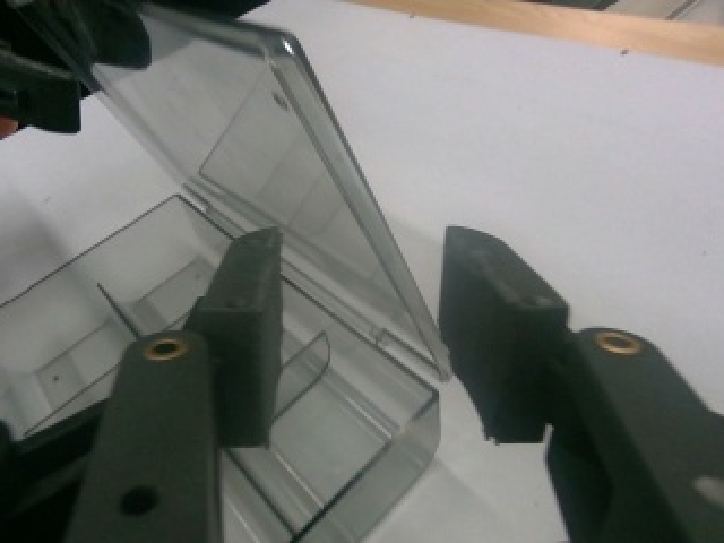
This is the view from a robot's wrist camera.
Question: Estimate how far from the lens the box at (75, 329) is. (in centimetres) Just the number.
Answer: 24.7

Question: Can you tell how far the surface at (1, 64) is from the camera, in centimetres? Just the number.
Answer: 19.3

Question: Estimate the camera's range to the surface at (521, 64). (in centimetres) Just the number.
Answer: 38.1

Question: Estimate how far from the lens the surface at (720, 93) is. (in centimetres) Just the number.
Answer: 31.5

